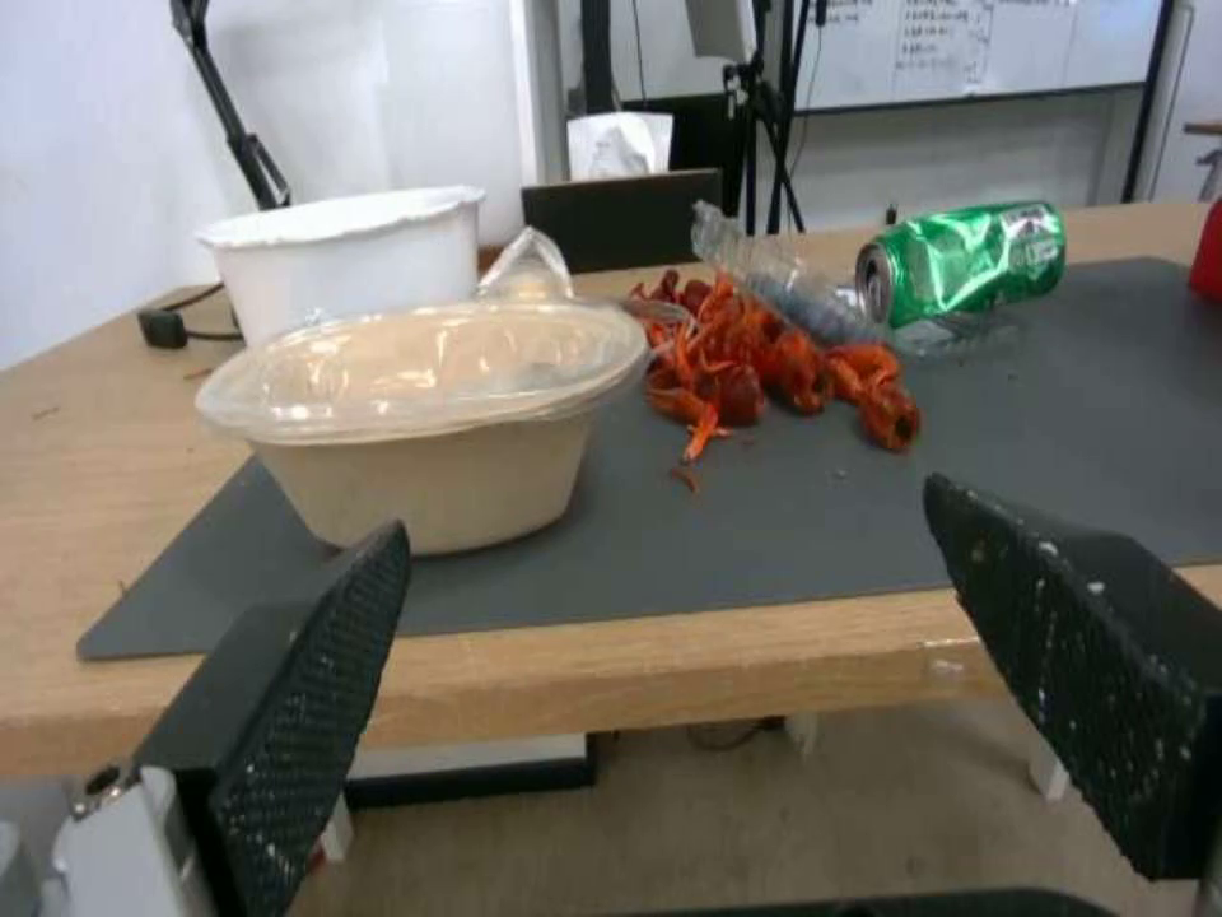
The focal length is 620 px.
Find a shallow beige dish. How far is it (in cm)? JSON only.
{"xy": [443, 418], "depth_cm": 23.3}
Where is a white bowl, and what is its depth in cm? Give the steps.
Pixel: (316, 263)
Edges: (226, 285), (476, 229)
Span in the image = sqrt((476 - 226)**2 + (285 - 229)**2) = 256 px
True span ~ 18.8 cm
Depth = focal length * true span / span in the image = 620 * 18.8 / 256 = 45.5 cm
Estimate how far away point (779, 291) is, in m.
0.456
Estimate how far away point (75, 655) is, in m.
0.265
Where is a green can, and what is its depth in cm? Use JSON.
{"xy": [969, 259], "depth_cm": 45.6}
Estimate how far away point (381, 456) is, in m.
0.249
